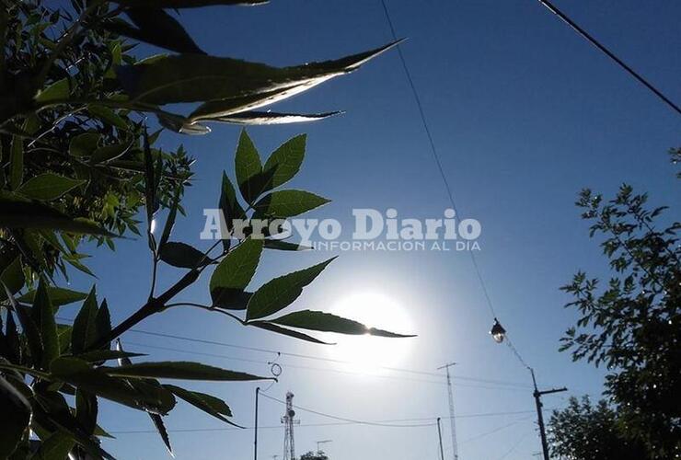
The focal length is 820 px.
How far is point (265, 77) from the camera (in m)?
0.234
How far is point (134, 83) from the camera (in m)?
0.240
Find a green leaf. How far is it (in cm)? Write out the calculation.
Position in the image: (226, 79)
Opposite edges: (124, 85), (395, 43)
Size in the image = sqrt((395 - 124)^2 + (85 - 43)^2) = 274 px
Real size: about 8.0 cm
Depth = focal length * real size / size in the image = 820 * 8.0 / 274 = 23.9 cm
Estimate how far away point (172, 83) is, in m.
0.240
